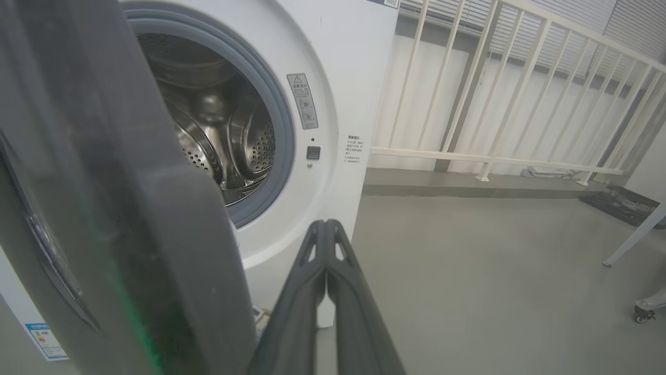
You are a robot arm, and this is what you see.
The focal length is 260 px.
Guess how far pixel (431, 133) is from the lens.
140.0 centimetres
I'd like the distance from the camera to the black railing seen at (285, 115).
not in frame
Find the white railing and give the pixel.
(494, 104)
